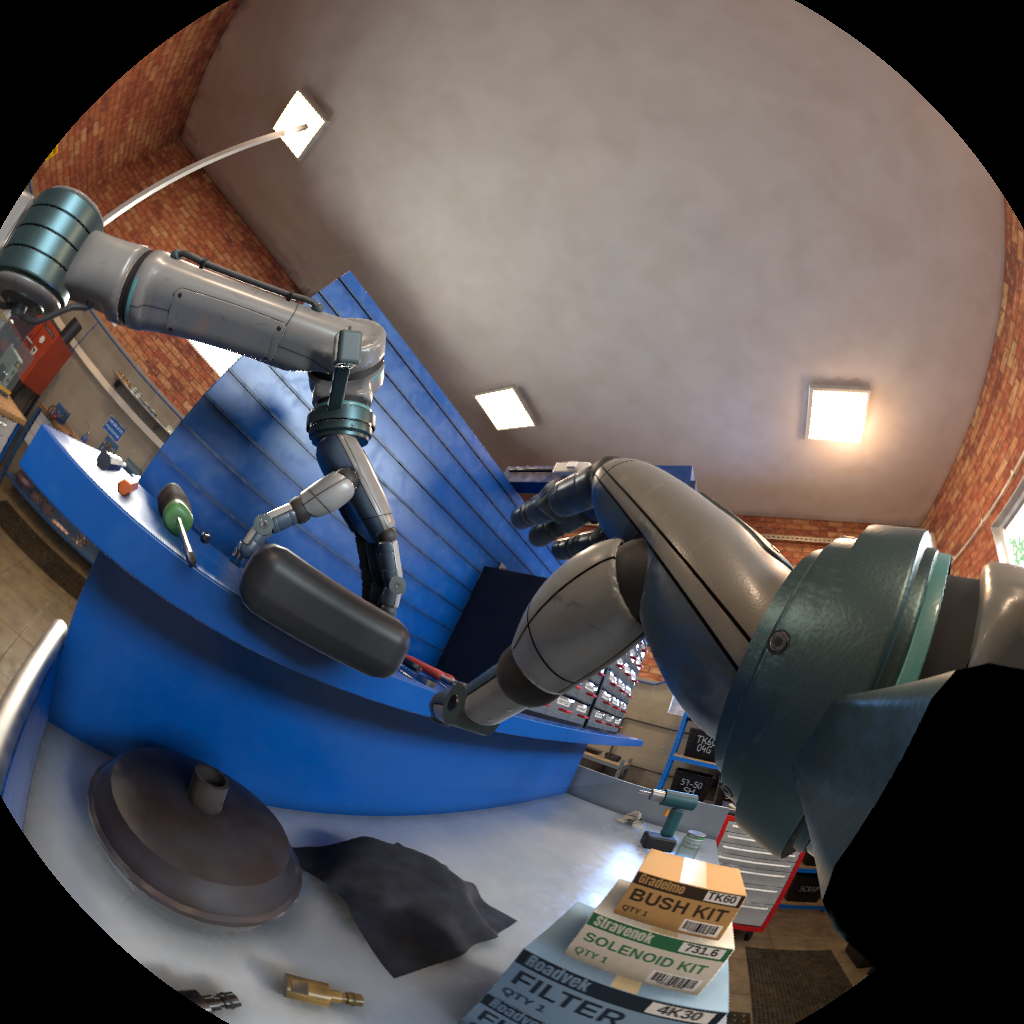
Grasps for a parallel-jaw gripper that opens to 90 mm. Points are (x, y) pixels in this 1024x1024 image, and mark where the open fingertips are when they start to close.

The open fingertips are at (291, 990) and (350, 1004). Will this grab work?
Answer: No

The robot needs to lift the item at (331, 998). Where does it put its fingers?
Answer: [[275, 984], [366, 1007]]

